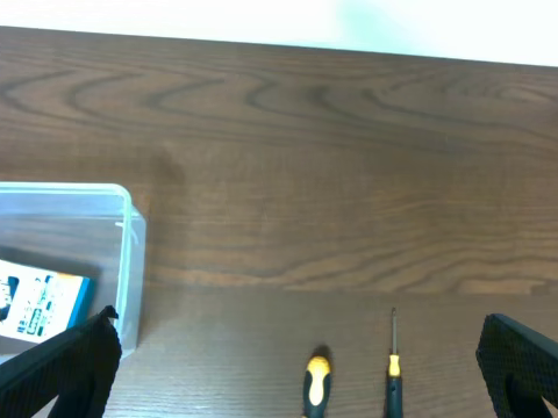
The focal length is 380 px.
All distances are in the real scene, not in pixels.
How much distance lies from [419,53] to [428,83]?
49mm

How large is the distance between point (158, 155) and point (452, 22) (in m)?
0.434

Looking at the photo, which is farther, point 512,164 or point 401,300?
point 512,164

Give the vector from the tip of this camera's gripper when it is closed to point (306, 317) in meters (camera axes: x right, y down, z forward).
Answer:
(0.030, 0.097, 0.362)

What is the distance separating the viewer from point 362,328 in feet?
1.496

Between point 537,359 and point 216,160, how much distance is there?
46.5cm

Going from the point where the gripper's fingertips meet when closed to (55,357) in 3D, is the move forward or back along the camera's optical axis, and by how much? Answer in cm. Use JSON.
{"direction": "back", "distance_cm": 2.0}

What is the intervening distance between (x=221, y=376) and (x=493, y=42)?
0.582 metres

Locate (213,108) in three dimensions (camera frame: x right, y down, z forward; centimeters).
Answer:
(-9.1, -13.9, 52.7)

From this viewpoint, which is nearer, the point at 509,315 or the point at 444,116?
the point at 509,315

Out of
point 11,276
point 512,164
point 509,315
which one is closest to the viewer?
point 11,276

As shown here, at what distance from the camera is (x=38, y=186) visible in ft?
1.286

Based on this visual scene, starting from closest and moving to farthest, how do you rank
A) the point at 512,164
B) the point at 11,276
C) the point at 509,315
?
the point at 11,276
the point at 509,315
the point at 512,164

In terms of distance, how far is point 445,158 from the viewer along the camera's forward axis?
1.711 ft

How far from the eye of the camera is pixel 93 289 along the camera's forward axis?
454mm

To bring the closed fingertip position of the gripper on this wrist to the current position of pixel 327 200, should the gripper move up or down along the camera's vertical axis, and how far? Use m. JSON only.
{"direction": "up", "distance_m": 0.046}

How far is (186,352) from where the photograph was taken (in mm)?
442

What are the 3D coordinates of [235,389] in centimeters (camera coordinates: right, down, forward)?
(-4.9, 20.7, 43.3)

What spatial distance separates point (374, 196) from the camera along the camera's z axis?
502mm

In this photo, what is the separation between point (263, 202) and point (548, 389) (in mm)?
435

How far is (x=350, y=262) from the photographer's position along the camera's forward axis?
0.477 meters

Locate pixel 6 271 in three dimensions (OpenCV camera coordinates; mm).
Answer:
(-310, 71, 440)

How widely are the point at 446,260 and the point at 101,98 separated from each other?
1.681ft

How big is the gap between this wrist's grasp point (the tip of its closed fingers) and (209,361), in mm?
382

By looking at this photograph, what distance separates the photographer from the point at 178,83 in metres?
0.535

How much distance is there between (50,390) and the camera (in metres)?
0.074
